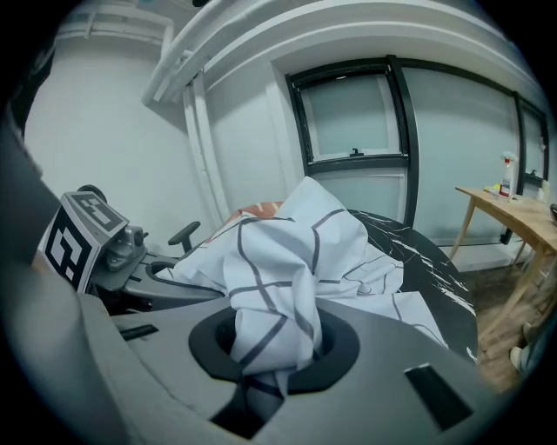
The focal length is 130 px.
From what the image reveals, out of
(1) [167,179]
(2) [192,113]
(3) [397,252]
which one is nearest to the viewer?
(3) [397,252]

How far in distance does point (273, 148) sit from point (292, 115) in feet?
1.189

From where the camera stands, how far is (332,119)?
885 mm

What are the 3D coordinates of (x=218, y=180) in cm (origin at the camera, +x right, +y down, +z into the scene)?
(-50.6, -35.0, 103.0)

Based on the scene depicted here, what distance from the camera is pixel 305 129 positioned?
968 mm

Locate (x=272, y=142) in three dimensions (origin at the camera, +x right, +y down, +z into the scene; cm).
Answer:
(-4.3, -57.5, 87.6)

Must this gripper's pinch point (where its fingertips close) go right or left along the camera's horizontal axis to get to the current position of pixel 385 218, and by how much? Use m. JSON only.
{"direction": "right", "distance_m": 0.370}

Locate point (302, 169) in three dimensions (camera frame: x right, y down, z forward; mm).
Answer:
(200, -439, 1061)

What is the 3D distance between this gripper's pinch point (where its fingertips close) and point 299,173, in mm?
1014

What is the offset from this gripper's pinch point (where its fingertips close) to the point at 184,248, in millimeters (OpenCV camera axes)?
(-497, 90, 506)

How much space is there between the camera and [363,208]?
1.078 m

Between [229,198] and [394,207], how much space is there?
5.194 ft

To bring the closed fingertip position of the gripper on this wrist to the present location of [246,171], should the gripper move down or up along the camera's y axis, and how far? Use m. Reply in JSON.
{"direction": "up", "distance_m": 0.484}

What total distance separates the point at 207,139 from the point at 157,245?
1018 mm

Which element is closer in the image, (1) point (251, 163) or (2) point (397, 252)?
(2) point (397, 252)

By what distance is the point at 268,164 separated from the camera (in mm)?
965

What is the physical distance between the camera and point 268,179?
1.019 metres

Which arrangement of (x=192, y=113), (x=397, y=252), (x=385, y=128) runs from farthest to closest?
(x=192, y=113) > (x=385, y=128) > (x=397, y=252)

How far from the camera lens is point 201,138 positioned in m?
0.881

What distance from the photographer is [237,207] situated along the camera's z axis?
1.301 metres

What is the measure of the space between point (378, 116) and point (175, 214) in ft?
6.454

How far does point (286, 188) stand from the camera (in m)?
0.978

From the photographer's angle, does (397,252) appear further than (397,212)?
No

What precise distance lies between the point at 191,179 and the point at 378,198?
5.996ft

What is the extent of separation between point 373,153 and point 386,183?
276 millimetres

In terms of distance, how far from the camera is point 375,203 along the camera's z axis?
101.2 centimetres
